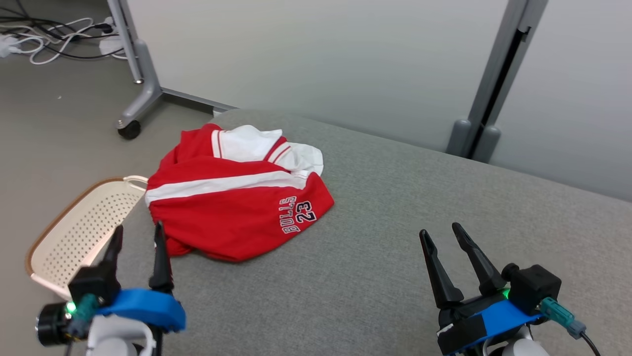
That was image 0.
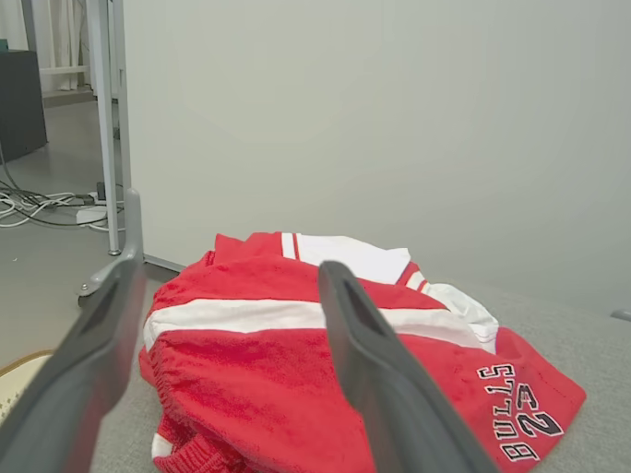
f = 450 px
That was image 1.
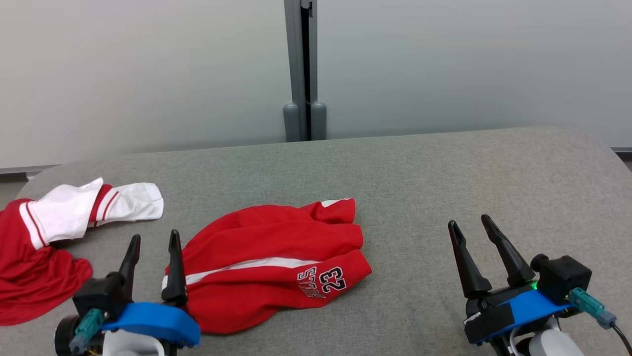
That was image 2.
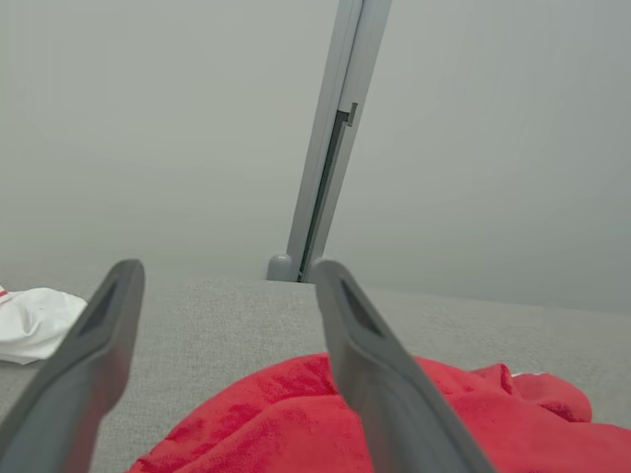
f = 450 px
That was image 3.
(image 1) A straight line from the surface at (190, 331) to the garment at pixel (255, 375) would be 0.048 m long.
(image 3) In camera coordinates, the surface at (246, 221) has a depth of 0.734 m.
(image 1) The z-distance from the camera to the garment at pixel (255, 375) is 0.268 m.
